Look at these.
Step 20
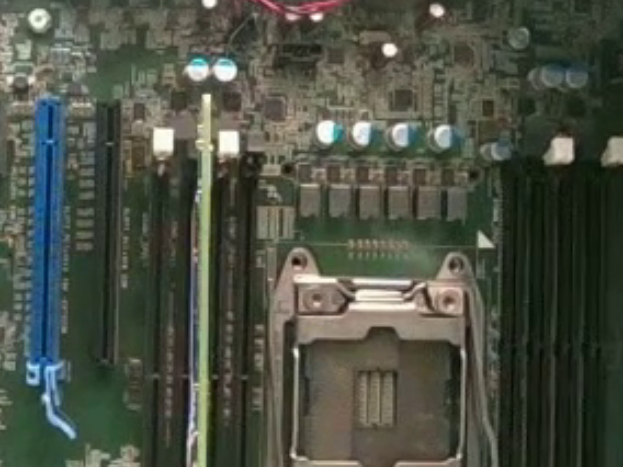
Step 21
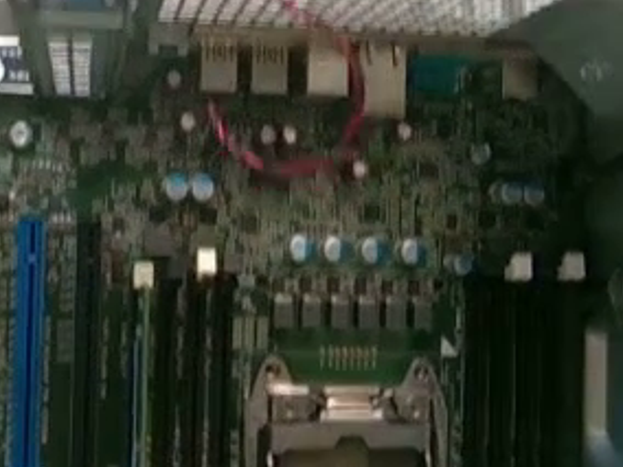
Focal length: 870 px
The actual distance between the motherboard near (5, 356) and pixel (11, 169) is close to 7cm.
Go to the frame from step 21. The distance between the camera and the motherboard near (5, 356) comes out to 30cm.
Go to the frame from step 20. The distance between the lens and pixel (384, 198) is 31cm.
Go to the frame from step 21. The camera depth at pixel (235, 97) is 32cm.
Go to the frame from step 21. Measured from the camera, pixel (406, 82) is 33cm away.
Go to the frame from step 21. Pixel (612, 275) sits 34cm from the camera.
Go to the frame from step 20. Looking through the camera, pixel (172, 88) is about 30cm away.
